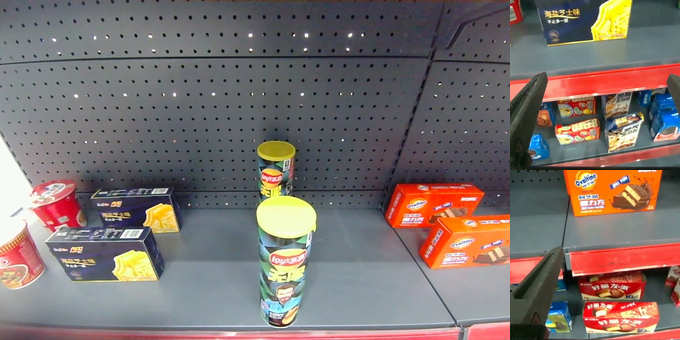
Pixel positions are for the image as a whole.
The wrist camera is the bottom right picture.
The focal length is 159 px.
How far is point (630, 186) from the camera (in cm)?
27.7
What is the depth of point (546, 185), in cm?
41.0
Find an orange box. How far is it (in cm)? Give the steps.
Pixel: (614, 190)
Endpoints: (568, 193), (658, 193)
Size in the image = 658 - 568 = 90 px
Physical size ~ 16.2 cm
Depth = focal length * physical size / size in the image = 159 * 16.2 / 90 = 28.6 cm
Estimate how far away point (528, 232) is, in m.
0.272
